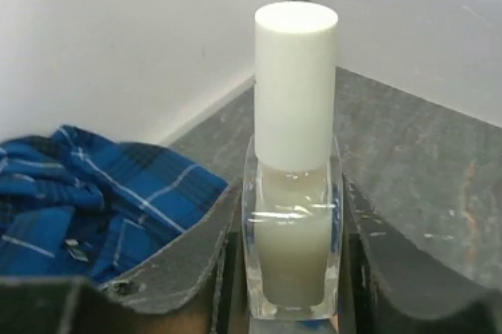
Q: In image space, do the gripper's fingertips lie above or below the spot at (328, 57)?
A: below
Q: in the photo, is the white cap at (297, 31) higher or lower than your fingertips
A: higher
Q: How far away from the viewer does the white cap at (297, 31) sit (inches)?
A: 3.6 inches
